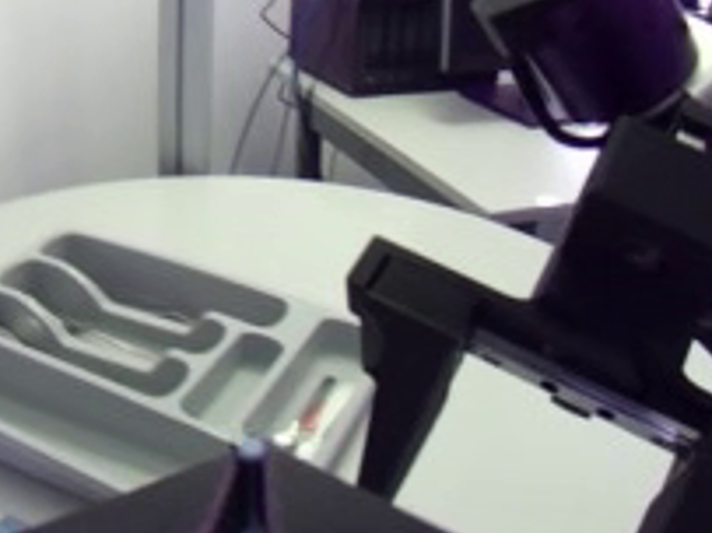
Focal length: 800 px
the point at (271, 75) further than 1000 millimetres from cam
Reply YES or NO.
YES.
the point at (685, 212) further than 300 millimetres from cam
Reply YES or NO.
NO.
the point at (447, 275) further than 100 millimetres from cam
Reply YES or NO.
YES.
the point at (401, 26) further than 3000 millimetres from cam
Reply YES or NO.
NO.
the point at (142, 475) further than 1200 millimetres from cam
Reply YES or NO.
NO.
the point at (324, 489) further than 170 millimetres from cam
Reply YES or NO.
NO.
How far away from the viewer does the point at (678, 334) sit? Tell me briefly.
218 millimetres or so.
